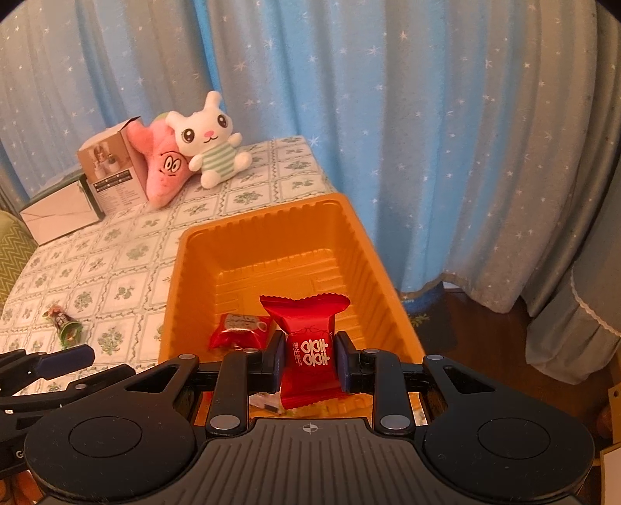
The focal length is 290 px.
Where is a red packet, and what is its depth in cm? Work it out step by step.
Location: (306, 322)
Edges: (304, 297), (325, 400)
Size in the image = sqrt((325 - 304)^2 + (400 - 297)^2) = 105 px
Physical size ≈ 5.1 cm
Depth = focal length * physical size / size in the image = 290 * 5.1 / 105 = 14.1 cm
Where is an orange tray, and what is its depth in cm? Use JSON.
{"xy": [193, 264], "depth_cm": 33.0}
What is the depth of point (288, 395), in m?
0.130
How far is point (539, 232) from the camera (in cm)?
74.2
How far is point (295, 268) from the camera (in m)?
0.365
